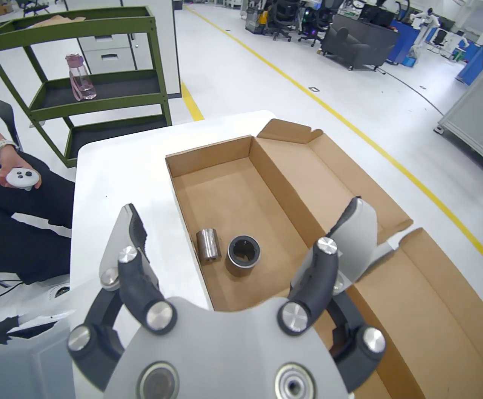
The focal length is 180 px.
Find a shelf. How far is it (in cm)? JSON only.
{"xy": [76, 27], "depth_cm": 59.8}
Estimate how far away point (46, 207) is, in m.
0.503
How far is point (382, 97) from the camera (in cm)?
216.4
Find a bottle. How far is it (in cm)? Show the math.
Position in the image: (80, 77)
Endpoints: (70, 81), (88, 74)
Span in the image = √((88 - 70)² + (81 - 74)²) = 19 px
True span ≈ 9.3 cm
Distance = focal length × true span / span in the image = 180 × 9.3 / 19 = 88.1 cm
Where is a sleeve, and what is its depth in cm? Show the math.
Position in the image: (208, 245)
Endpoints: (205, 228), (210, 261)
Span in the image = √((210 - 205)² + (261 - 228)²) = 33 px
True span ≈ 5.6 cm
Distance = focal length × true span / span in the image = 180 × 5.6 / 33 = 30.5 cm
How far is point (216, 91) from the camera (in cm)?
188.4
